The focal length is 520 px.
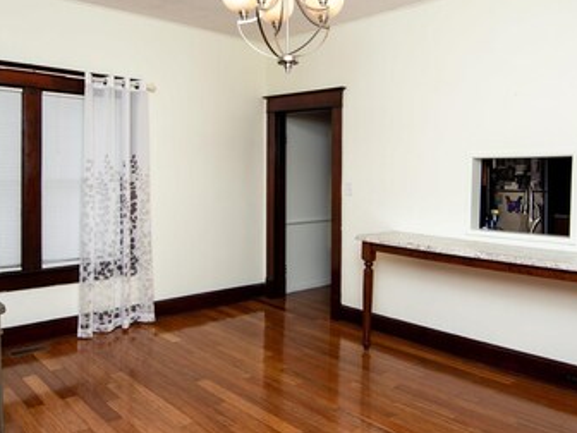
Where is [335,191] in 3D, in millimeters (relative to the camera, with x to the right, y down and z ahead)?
(451, -254, 5037)

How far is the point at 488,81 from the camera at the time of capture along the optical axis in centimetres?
391

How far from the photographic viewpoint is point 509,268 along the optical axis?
341 centimetres

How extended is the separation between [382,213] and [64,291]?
283 cm

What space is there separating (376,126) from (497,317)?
186cm

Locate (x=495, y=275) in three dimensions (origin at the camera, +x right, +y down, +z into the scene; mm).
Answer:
(1535, 428, 3968)

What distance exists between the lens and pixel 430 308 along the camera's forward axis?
14.3 ft

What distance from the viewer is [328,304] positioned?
18.3ft

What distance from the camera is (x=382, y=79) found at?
4.58m

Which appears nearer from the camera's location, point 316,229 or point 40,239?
point 40,239

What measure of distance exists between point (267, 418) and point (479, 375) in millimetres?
1646

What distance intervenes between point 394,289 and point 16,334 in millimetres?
3151

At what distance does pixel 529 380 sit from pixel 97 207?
3589 millimetres

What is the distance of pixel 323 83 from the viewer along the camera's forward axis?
5064 mm

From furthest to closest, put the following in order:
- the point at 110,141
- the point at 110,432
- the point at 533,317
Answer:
the point at 110,141, the point at 533,317, the point at 110,432

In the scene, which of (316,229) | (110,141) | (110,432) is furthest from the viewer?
(316,229)

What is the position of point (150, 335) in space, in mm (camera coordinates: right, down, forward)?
(-1192, 1010, 4492)

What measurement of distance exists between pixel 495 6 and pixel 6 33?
3762mm

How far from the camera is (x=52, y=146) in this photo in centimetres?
426

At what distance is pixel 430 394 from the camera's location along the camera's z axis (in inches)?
137

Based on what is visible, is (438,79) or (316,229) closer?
(438,79)

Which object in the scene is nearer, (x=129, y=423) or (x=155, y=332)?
(x=129, y=423)

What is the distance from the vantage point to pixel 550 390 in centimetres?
359
